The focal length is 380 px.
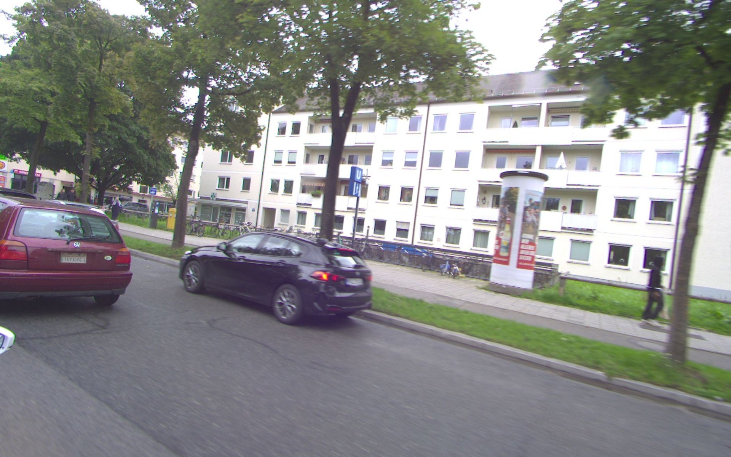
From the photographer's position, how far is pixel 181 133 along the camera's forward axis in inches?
552

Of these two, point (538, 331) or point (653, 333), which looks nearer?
point (538, 331)

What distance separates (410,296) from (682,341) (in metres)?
5.59

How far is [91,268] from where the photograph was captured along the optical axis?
455 cm

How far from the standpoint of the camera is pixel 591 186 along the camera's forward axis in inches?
988

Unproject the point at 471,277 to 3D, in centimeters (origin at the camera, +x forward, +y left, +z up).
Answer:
(1671, -466, -165)

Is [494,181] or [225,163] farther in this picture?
[225,163]

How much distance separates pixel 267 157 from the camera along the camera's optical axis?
40095 mm

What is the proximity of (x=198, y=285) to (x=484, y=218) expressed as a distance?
963 inches

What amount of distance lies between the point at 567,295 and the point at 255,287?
393 inches

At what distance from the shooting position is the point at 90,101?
17.0m

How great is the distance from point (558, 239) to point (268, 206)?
27.4m

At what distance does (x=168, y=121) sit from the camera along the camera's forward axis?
14.0 metres

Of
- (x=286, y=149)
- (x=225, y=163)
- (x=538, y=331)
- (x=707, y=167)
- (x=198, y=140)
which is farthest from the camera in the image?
(x=225, y=163)

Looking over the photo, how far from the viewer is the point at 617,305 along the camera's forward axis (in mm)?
11364

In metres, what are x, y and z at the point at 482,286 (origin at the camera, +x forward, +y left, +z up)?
(13.49, -4.16, -1.66)

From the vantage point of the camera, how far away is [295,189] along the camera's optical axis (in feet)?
124

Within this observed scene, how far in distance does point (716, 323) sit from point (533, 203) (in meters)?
5.65

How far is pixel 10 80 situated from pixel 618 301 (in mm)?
28526

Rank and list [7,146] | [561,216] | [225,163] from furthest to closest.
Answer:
[225,163] > [7,146] > [561,216]

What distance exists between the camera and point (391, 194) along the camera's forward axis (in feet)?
107

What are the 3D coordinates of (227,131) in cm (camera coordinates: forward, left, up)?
(1650, 612, 451)

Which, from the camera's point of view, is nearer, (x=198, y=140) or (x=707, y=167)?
(x=707, y=167)
